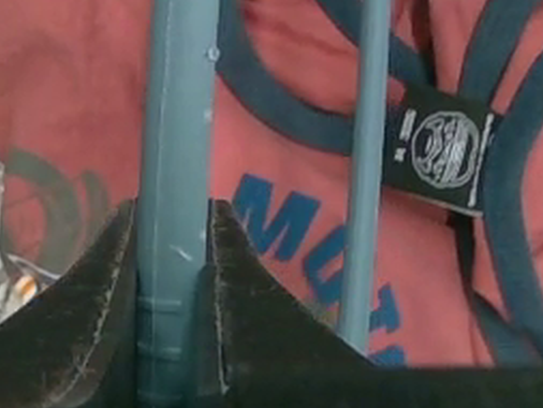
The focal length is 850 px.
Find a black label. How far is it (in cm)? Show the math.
Position in the image: (443, 132)
Endpoints: (427, 199), (450, 96)
Apparent size = √((450 - 427)² + (199 - 96)²) = 106 px
True size ≈ 3.7 cm
Distance from the camera = focal length · true size / apparent size = 850 · 3.7 / 106 = 29.7 cm
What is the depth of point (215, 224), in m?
0.130
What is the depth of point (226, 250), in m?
0.118
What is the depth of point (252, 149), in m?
0.289
